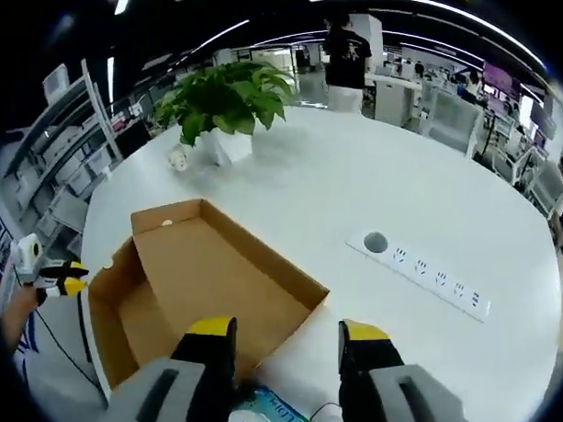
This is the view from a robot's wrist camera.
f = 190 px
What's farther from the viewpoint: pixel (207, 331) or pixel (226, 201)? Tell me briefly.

My answer is pixel (226, 201).

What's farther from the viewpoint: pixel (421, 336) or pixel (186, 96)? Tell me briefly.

My answer is pixel (186, 96).

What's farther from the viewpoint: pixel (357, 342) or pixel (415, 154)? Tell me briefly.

My answer is pixel (415, 154).

